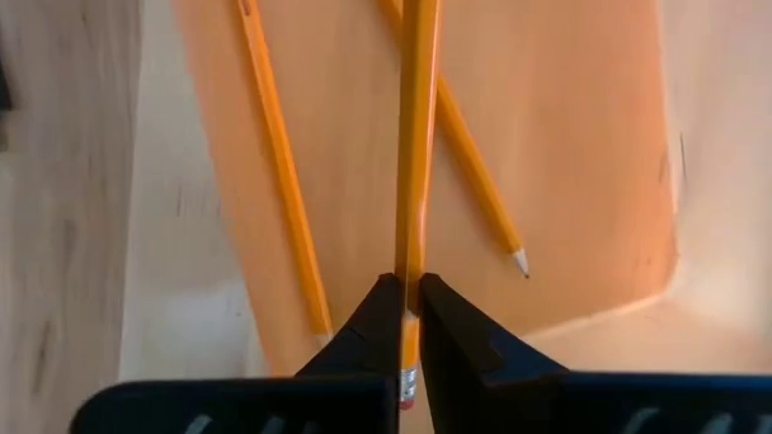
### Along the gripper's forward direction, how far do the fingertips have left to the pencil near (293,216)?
4.0 cm.

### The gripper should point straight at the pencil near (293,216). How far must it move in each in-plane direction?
3.8 cm to the left, 0.7 cm up.

